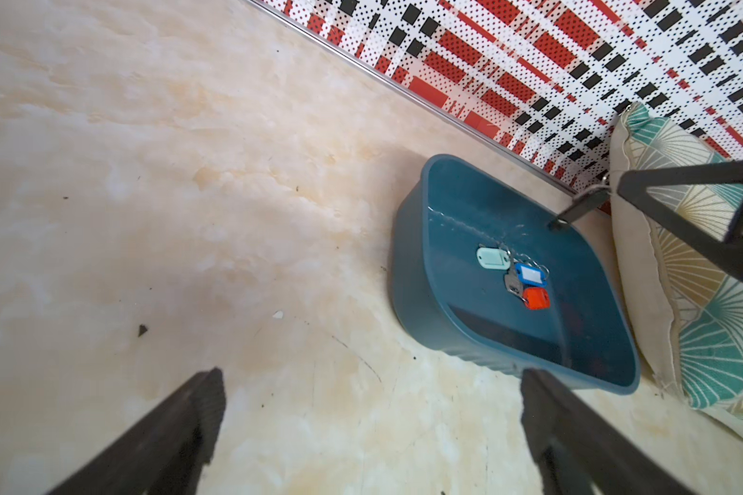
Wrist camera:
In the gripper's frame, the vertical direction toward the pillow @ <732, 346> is down.
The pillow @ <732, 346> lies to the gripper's right.
